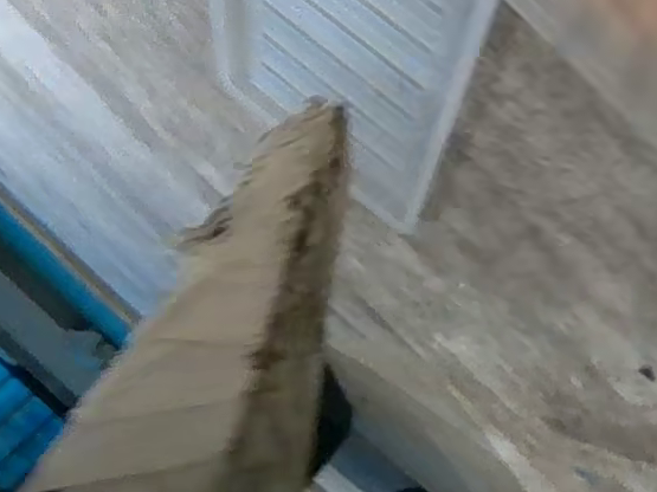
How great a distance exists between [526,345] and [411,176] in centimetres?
17.0

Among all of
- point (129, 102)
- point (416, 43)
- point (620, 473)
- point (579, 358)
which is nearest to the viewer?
point (416, 43)

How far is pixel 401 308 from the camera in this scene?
72.0 centimetres

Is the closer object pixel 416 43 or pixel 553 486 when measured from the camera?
pixel 416 43

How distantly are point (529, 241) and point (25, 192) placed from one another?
1.598 metres

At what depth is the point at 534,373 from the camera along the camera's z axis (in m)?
0.610

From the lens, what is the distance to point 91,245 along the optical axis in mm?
1747

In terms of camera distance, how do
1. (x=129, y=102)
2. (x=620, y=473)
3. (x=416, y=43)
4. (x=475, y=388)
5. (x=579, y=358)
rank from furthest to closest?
(x=129, y=102), (x=475, y=388), (x=620, y=473), (x=579, y=358), (x=416, y=43)

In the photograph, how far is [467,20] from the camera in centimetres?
36.7

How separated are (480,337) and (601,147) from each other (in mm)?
306

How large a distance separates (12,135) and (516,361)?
1.135 metres

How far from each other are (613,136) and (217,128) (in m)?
0.452

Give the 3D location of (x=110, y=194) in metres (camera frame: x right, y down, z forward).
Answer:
(-0.326, -0.081, 1.249)

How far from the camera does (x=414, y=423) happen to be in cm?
98.9

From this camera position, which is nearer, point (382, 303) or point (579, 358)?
point (579, 358)

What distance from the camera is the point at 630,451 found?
586 mm

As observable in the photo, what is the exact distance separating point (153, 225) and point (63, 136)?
7.36 inches

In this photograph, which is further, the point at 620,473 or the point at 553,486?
the point at 553,486

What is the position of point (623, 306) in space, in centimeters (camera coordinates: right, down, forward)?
(18.1, 3.9, 44.8)

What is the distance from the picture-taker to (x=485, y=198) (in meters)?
0.477

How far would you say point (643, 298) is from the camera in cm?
42.5

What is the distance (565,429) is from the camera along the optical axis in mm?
651

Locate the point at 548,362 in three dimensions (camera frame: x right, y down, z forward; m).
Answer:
(0.171, 0.092, 0.581)
